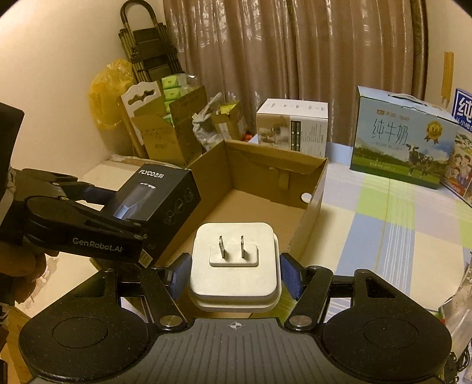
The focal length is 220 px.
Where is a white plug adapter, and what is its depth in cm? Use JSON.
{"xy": [235, 275], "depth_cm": 12.2}
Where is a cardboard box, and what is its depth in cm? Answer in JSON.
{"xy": [287, 124], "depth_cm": 50.1}
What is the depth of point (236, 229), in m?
0.14
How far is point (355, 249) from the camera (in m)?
0.35
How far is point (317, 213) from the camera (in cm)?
37.6
